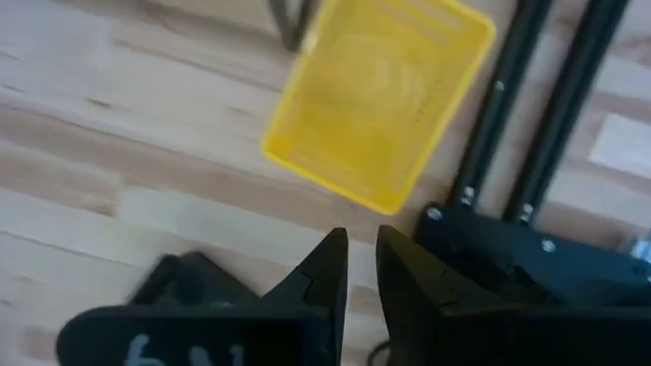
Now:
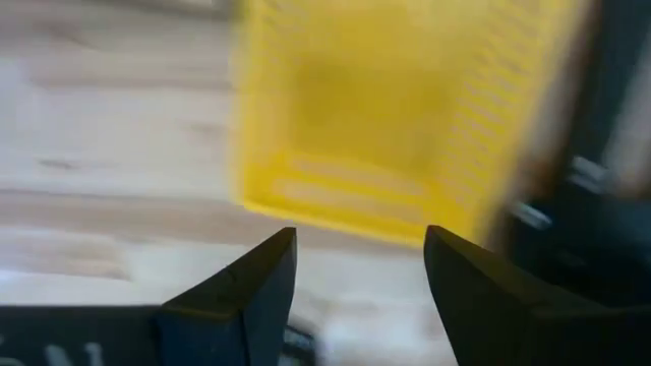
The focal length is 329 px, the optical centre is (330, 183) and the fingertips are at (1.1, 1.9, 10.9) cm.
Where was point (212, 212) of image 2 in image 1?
[215, 174]
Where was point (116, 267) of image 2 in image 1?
[109, 204]
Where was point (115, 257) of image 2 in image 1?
[111, 194]
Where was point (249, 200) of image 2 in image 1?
[270, 153]
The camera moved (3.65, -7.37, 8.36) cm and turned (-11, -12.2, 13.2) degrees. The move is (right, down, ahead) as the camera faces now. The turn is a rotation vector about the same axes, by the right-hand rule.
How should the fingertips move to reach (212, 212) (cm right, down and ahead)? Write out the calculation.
Same point in image 1: (215, 174)
Lens distortion: small
With the camera's turn undone = (215, 174) rotated by (11, 12.2, -13.2) degrees = (281, 130)
Disparity in y = 130 - 212 = -82 px
Pixels from centre = 130 - 183 = -53 px
Depth = (focal length * move down - pixels from centre * move ahead) / disparity = (329 * (-7.37) - (-53) * 8.36) / (-82) = (-2424.73 - (-443.08)) / (-82) = -1981.65 / (-82) = 24.2 cm
Right of the camera = (x - centre x) * depth / focal length = (212 - 330) * 24.2 / 329 = -8.7 cm
Down from the camera = (y - centre y) * depth / focal length = (212 - 183) * 24.2 / 329 = 2.1 cm
Offset = (right, down, depth) - fingertips = (-8.7, 2.1, 24.2) - (1.1, 1.9, 10.9) = (-9.8, 0.2, 13.3) cm
Between the fingers? no
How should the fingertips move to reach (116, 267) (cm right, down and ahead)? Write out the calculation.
Same point in image 1: (109, 204)
Lens distortion: small
With the camera's turn undone = (109, 204) rotated by (11, 12.2, -13.2) degrees = (202, 179)
Disparity in y = 179 - 267 = -88 px
Pixels from centre = 179 - 183 = -4 px
Depth = (focal length * move down - pixels from centre * move ahead) / disparity = (329 * (-7.37) - (-4) * 8.36) / (-88) = (-2424.73 - (-33.44)) / (-88) = -2391.29 / (-88) = 27.2 cm
Right of the camera ~ -17.9 cm
Down from the camera ~ 7.0 cm
Offset = (right, down, depth) - fingertips = (-17.9, 7.0, 27.2) - (1.1, 1.9, 10.9) = (-19.0, 5.1, 16.3) cm
Between the fingers? no
